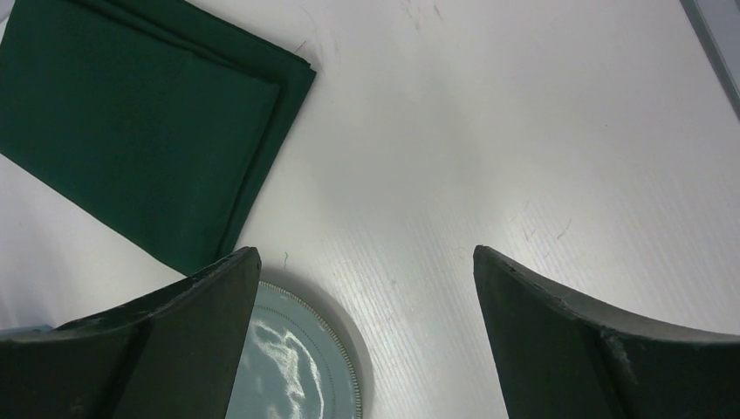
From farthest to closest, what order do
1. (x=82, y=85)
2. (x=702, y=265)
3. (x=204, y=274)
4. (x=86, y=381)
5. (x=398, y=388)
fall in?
(x=82, y=85)
(x=398, y=388)
(x=702, y=265)
(x=204, y=274)
(x=86, y=381)

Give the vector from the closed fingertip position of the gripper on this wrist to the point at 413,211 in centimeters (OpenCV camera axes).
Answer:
(4.0, -1.6, 17.5)

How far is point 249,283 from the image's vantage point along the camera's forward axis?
0.443 feet

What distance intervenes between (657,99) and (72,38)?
21.40 inches

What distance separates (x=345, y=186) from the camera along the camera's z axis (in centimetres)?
34.0

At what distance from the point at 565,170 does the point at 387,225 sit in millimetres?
148

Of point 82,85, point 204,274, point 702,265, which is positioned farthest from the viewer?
point 82,85

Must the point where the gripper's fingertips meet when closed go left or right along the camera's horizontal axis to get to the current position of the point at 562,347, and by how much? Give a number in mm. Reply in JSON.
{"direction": "right", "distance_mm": 44}

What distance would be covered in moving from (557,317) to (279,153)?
310 millimetres

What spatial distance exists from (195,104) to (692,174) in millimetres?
413

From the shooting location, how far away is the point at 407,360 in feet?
1.087

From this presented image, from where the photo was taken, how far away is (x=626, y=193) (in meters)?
0.280

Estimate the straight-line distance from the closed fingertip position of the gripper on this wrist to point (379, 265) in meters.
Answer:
0.188

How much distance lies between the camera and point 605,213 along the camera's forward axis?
28.4 centimetres

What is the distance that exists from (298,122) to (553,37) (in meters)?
0.223

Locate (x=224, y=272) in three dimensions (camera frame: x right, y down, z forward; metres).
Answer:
(-0.043, 0.019, 0.114)

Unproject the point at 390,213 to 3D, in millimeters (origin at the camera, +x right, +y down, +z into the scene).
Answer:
(20, 2, 330)

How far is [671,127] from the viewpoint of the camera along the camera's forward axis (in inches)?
10.65

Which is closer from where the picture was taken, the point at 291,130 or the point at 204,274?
the point at 204,274

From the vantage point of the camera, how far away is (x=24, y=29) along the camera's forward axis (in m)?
0.409

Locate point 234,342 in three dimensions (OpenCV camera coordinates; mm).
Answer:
(-43, 42, 121)

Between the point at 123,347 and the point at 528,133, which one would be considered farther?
the point at 528,133

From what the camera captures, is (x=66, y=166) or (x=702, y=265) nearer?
(x=702, y=265)

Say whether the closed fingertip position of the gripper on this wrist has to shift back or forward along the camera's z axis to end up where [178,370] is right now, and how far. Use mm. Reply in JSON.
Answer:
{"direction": "back", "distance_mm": 63}

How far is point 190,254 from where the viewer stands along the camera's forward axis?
1.147 ft

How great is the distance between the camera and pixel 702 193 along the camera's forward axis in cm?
26.7

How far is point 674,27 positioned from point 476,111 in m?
0.146
